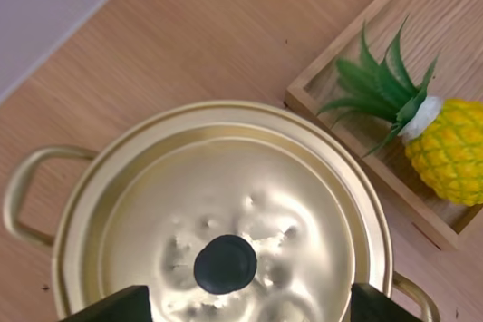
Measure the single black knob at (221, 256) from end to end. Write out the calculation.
Physical size ~ 2.6 cm
Endpoints: (217, 237), (231, 292)
Apparent size = sqrt((231 - 217)**2 + (292 - 237)**2) = 57 px
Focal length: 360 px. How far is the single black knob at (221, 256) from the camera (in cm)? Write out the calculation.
Depth = focal length * physical size / apparent size = 360 * 2.6 / 57 = 16.4 cm
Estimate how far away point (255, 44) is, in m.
0.263
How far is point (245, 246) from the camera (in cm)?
17.1
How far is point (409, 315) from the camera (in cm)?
8.9
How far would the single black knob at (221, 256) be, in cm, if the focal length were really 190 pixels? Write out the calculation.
Depth = focal length * physical size / apparent size = 190 * 2.6 / 57 = 8.7 cm
